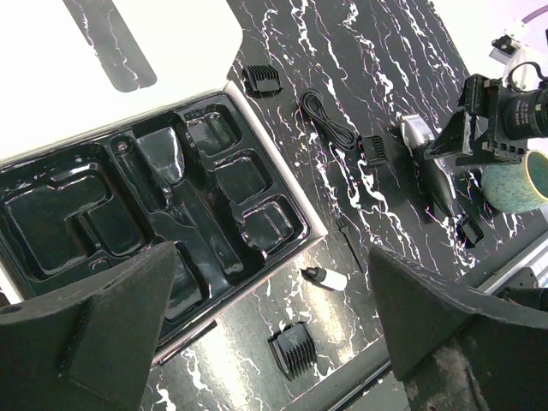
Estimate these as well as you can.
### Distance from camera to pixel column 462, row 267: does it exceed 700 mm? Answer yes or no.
No

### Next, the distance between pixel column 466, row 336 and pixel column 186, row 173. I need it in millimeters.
About 306 mm

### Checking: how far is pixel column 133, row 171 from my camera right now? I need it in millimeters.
About 321 mm

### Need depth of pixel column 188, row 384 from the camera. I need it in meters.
About 0.332 m

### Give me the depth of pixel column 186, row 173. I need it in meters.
About 0.342 m

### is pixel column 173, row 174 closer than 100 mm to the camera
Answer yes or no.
No

